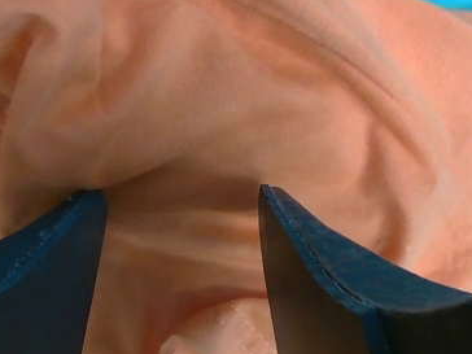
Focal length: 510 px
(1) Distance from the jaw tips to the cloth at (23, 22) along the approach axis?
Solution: 13 mm
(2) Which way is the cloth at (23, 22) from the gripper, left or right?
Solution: left
